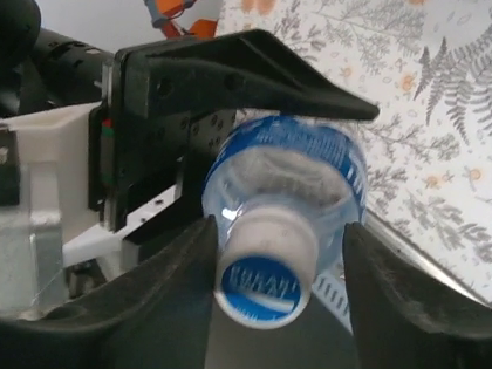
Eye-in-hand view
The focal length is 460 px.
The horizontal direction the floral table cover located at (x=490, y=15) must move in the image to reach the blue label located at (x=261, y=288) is left.
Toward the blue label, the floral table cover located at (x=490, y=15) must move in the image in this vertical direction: down.
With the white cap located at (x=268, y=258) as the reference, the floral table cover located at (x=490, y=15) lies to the right in the picture.
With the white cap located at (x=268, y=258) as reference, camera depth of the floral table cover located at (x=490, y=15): farther.
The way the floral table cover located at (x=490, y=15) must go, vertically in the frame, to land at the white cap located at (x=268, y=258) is down.
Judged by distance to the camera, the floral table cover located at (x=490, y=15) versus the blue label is farther.
